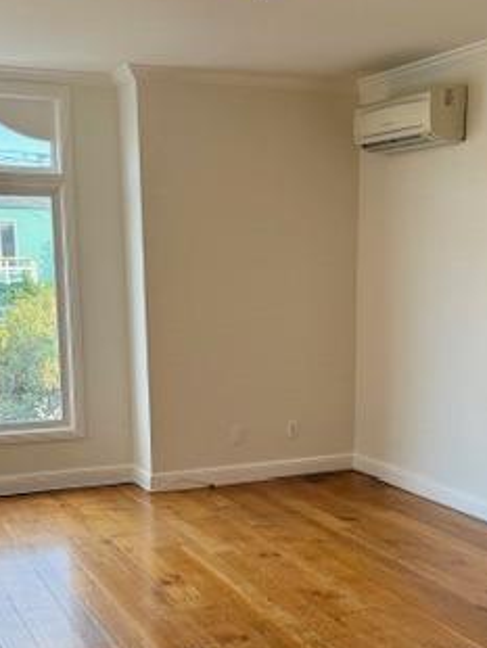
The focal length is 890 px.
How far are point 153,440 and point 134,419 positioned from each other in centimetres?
33

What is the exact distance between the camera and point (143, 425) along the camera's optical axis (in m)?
5.68

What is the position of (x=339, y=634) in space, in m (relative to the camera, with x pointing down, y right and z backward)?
(1.22, 0.38, -3.38)

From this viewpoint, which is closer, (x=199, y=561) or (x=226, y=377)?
(x=199, y=561)

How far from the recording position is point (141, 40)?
4.72m

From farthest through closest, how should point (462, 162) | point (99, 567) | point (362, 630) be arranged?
1. point (462, 162)
2. point (99, 567)
3. point (362, 630)

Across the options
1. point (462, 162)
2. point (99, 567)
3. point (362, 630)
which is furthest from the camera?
point (462, 162)

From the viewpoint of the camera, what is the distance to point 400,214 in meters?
5.62

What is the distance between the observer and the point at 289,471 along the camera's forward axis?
19.5ft

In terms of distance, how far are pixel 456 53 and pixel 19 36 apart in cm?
228

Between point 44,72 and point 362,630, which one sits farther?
point 44,72

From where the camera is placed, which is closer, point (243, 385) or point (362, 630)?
point (362, 630)

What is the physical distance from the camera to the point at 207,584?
395cm

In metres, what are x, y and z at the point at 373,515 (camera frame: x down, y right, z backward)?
(1.10, 0.74, -5.03)

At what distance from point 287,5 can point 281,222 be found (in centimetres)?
189

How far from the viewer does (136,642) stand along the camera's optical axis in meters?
3.31

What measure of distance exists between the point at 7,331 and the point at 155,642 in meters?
2.79

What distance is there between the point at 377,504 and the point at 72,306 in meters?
2.25

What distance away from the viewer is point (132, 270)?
566 cm

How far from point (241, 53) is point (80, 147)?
4.03 ft

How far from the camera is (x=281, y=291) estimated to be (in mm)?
5844

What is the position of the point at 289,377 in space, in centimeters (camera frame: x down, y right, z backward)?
(36, 30, -591)

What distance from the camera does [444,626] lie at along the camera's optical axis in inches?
136
